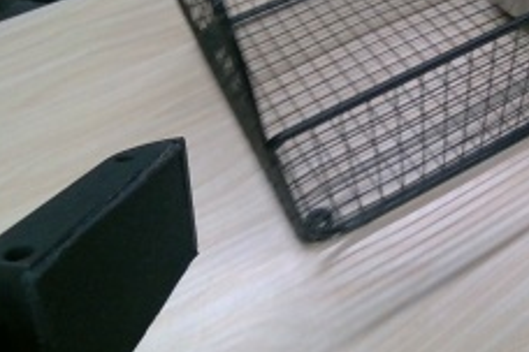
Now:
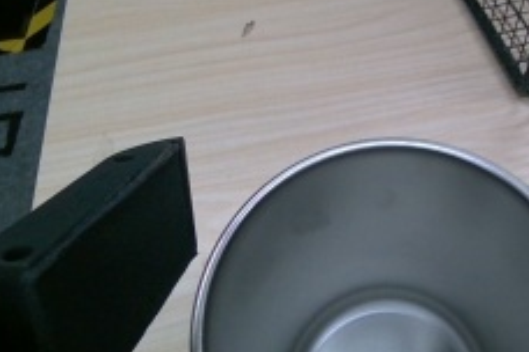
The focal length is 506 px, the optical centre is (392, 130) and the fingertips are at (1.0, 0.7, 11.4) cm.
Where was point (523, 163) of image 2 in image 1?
[310, 328]
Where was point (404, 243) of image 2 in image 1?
out of view
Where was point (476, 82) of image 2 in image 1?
[263, 237]
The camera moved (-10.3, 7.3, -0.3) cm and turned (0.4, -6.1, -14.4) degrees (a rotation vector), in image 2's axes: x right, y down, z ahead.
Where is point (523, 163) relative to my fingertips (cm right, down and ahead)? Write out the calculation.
Same point in image 1: (310, 328)
Lens distortion: small
With the camera's turn undone = (310, 328) rotated by (-0.4, 6.1, 14.4) degrees = (318, 309)
Disparity in x = 318 - 523 = -205 px
Pixels from centre = 318 - 392 = -74 px
Depth = (focal length * move right - pixels from centre * move ahead) / disparity = (506 * (-10.3) - (-74) * (-0.3)) / (-205) = (-5211.8 - 22.2) / (-205) = -5234 / (-205) = 25.5 cm
Right of the camera = (x - centre x) * depth / focal length = (523 - 392) * 25.5 / 506 = 6.6 cm
Down from the camera = (y - centre y) * depth / focal length = (163 - 130) * 25.5 / 506 = 1.7 cm
Offset = (right, down, depth) - fingertips = (6.6, 1.7, 25.5) - (1.0, 0.7, 11.4) = (5.6, 1.0, 14.1) cm
Would the fingertips close on that exact spot? no
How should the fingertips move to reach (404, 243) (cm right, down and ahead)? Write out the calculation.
Same point in image 1: out of view, so can't triangulate
Estimated depth: about 13.9 cm
Right of the camera = (x - centre x) * depth / focal length = (404 - 392) * 13.9 / 506 = 0.3 cm
Down from the camera = (y - centre y) * depth / focal length = (243 - 130) * 13.9 / 506 = 3.1 cm
Offset = (right, down, depth) - fingertips = (0.3, 3.1, 13.9) - (1.0, 0.7, 11.4) = (-0.7, 2.4, 2.5) cm
Would the fingertips close on that exact spot? no
